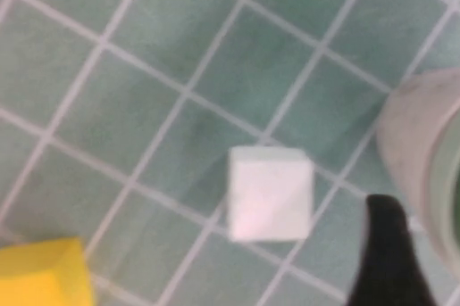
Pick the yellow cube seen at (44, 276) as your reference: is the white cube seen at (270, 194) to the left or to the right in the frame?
right

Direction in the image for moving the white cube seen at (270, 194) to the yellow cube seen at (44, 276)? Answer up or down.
down

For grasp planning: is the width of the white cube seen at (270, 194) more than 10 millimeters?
yes

